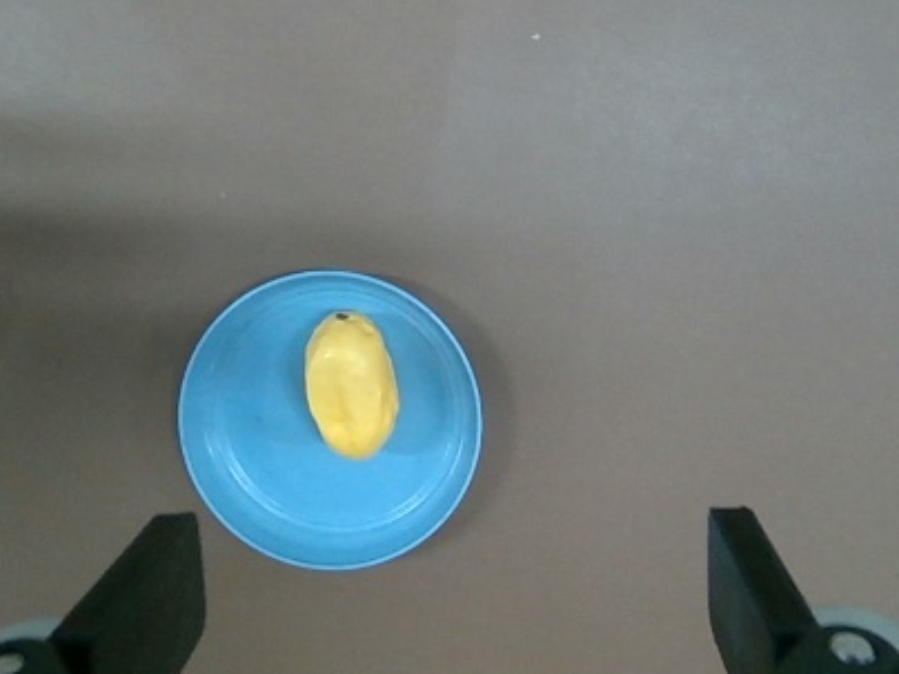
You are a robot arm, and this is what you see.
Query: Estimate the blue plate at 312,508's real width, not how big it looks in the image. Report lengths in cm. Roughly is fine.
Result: 20 cm.
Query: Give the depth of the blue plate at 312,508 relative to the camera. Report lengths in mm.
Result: 572 mm.
